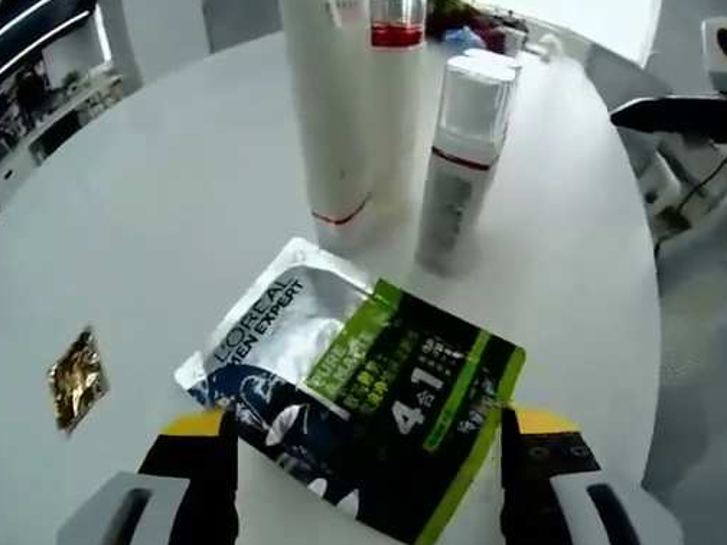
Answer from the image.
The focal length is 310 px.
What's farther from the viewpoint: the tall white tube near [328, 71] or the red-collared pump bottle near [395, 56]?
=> red-collared pump bottle
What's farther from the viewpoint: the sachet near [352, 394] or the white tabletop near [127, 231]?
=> white tabletop
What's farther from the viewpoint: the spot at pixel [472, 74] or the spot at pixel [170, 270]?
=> spot at pixel [170, 270]
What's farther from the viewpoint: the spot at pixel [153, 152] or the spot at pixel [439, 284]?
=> spot at pixel [153, 152]
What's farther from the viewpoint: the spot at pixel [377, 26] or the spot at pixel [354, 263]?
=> spot at pixel [354, 263]
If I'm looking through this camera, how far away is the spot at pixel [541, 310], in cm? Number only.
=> 16.8
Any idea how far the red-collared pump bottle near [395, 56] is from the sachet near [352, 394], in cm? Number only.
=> 16.8
